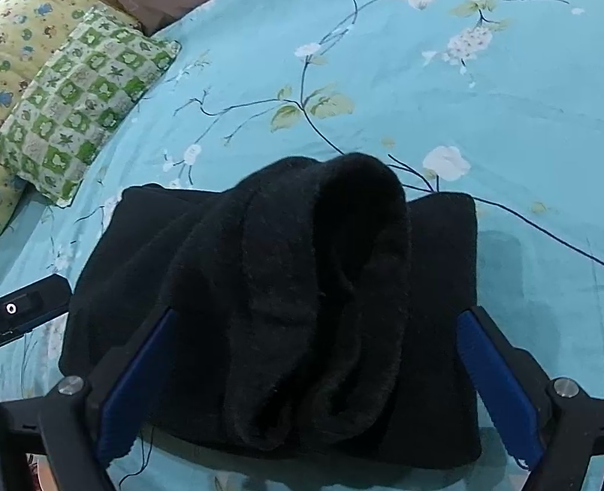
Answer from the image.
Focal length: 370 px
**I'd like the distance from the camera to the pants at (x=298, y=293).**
0.120 m

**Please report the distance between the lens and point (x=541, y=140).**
0.182 m

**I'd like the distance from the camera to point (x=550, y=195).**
0.164 m

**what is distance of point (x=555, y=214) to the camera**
0.157 m

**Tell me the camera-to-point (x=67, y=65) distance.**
0.493 m

